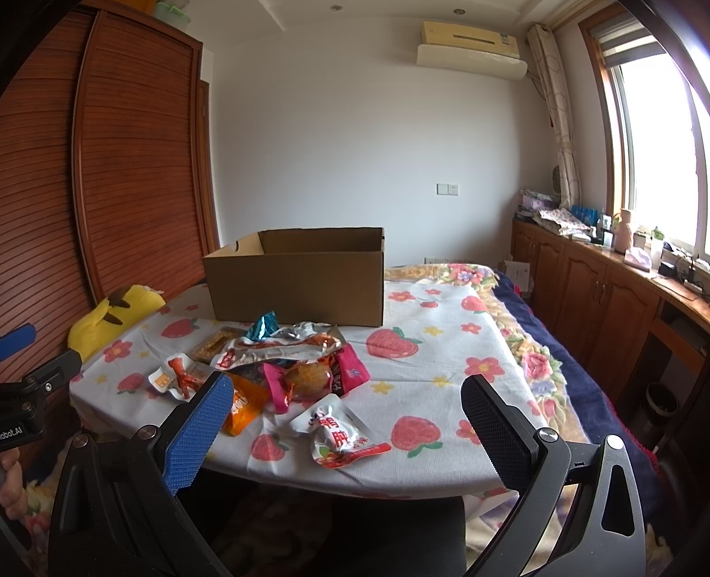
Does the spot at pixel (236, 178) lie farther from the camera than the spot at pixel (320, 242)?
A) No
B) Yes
B) Yes
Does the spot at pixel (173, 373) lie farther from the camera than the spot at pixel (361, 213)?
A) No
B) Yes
A) No
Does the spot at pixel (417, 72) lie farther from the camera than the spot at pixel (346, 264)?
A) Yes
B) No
A) Yes
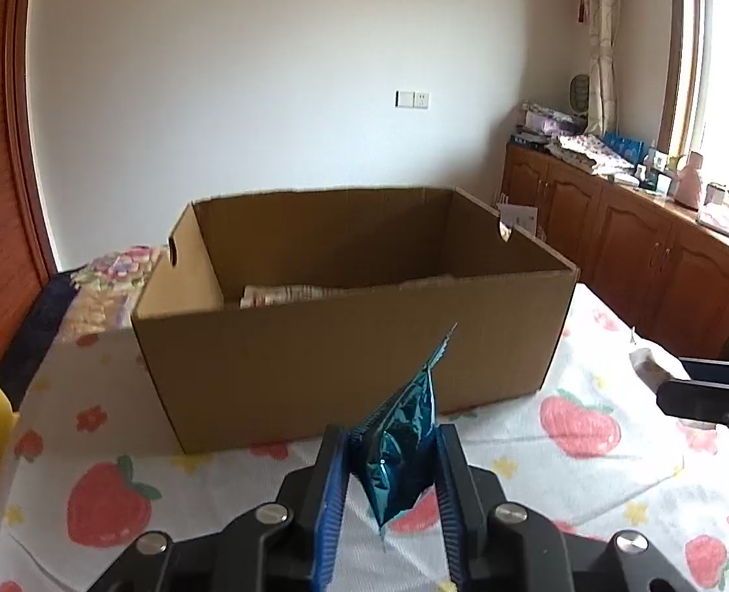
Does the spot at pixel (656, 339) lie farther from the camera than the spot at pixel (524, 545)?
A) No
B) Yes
B) Yes
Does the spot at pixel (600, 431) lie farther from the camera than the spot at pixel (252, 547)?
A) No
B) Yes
B) Yes
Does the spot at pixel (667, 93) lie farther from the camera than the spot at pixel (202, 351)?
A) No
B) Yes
B) Yes
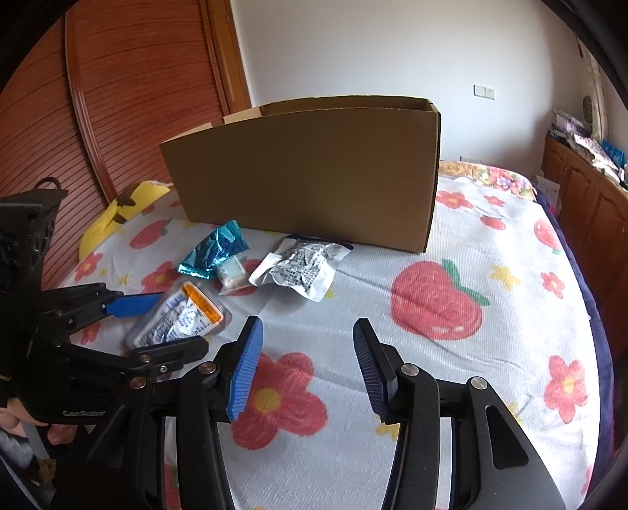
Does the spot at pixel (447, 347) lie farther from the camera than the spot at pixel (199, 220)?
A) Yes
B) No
B) No
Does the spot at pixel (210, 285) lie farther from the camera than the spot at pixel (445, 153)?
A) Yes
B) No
B) No
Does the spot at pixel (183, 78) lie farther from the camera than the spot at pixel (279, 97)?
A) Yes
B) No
B) No
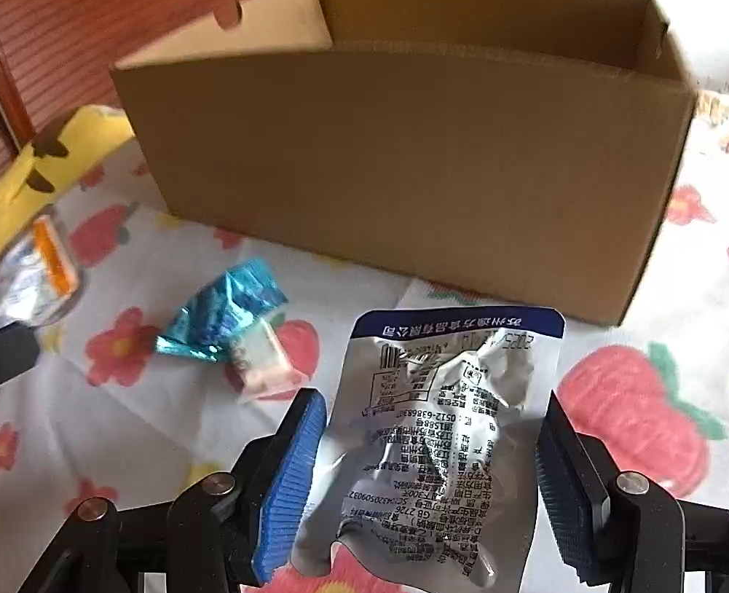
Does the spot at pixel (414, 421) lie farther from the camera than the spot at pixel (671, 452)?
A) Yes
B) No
B) No
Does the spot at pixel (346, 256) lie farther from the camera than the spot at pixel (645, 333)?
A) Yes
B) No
A) Yes
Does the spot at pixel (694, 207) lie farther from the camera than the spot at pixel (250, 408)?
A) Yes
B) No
A) Yes
